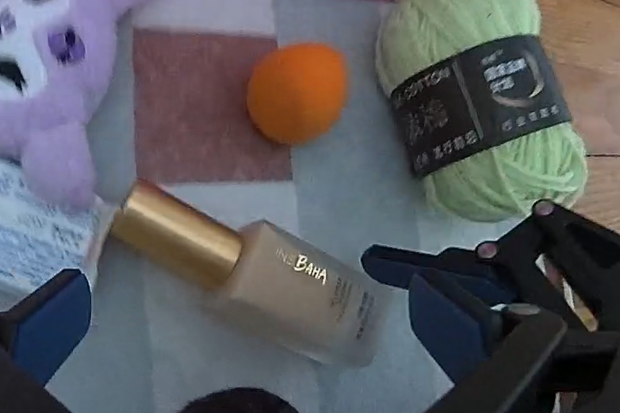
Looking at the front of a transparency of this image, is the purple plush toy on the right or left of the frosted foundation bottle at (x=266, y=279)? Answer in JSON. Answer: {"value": "left"}
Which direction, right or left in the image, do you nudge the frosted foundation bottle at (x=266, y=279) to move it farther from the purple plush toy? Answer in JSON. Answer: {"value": "right"}
